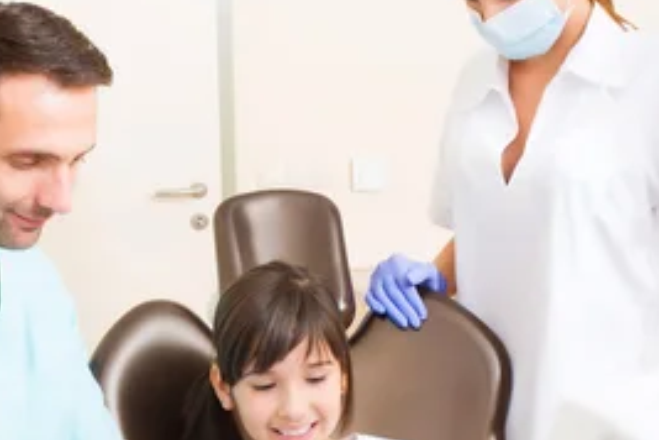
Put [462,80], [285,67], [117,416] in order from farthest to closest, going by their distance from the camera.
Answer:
1. [285,67]
2. [462,80]
3. [117,416]

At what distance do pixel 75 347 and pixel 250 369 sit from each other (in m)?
0.21

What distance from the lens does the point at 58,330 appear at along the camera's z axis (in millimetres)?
1576

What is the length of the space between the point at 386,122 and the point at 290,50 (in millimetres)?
302

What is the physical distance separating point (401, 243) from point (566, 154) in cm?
189

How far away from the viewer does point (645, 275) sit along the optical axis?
179 centimetres

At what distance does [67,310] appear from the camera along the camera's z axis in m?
1.62

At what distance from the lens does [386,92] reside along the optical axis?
362cm

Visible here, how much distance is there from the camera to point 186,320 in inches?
69.4

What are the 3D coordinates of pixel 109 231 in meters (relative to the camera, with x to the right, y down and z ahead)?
(-0.54, 0.03, 3.52)

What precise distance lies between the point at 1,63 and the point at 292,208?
27.7 inches

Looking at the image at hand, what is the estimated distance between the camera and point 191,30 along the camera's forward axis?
11.6 ft

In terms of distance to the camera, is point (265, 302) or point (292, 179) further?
point (292, 179)

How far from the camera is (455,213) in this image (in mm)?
1927

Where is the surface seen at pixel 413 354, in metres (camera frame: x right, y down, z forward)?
(0.11, 0.17, 1.82)

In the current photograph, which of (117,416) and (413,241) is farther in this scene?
(413,241)

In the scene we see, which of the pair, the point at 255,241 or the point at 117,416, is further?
the point at 255,241

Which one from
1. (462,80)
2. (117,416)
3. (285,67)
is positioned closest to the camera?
(117,416)

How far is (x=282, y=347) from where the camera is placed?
168cm

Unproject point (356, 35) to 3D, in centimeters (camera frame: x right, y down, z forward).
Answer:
(7, -46, 360)

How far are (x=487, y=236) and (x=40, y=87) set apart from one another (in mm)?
665

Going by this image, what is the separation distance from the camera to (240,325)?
1.69 metres

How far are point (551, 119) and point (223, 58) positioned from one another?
1.85 meters
